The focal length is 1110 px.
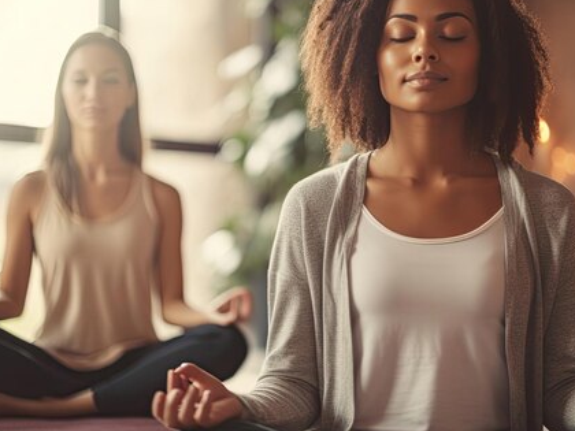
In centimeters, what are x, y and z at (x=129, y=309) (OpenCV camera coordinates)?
(-40, 24, 278)

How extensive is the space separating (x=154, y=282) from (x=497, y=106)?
4.77ft

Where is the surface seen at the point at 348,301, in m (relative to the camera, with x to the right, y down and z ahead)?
(0.09, 0.12, 1.55)

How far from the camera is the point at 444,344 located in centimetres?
150

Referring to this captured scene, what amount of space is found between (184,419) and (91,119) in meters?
1.52

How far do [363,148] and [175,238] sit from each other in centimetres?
116

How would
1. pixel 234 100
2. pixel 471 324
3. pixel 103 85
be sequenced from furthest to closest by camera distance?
1. pixel 234 100
2. pixel 103 85
3. pixel 471 324

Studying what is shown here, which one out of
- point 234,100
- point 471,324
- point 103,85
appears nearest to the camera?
point 471,324

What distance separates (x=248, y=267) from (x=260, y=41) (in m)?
1.32

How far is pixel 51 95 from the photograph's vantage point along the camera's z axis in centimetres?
531

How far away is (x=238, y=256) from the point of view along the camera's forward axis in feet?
17.2

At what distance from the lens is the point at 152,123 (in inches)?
225

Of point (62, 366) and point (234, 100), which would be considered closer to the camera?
point (62, 366)

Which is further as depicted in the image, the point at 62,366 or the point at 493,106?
the point at 62,366

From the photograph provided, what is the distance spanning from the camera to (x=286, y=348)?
1.60 meters

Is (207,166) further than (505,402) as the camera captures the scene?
Yes

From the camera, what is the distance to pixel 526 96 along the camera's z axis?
1646mm

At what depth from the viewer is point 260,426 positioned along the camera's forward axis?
4.76 ft

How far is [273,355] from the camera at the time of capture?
1605mm

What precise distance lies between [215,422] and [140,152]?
1.59 metres

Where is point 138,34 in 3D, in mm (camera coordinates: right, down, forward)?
(-754, -918, 5633)

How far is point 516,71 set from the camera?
1.64 m

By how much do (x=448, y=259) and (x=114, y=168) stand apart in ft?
4.96
